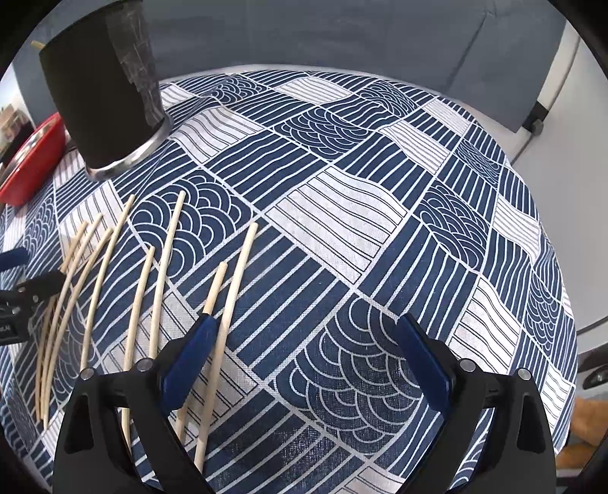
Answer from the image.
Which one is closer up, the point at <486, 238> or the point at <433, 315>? The point at <433, 315>
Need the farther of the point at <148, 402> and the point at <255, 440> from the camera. The point at <255, 440>
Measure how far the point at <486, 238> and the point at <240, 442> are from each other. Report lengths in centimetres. 23.4 centimeters
